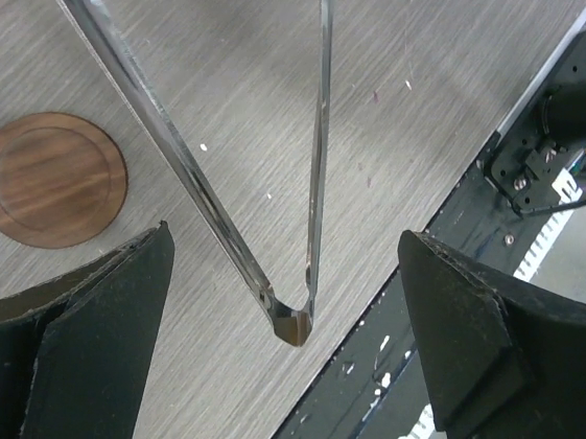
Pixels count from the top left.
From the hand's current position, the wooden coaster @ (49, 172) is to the left.
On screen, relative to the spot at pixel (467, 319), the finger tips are higher.
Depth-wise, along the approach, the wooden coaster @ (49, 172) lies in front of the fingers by 10 cm.
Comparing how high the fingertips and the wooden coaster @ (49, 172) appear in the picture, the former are lower.
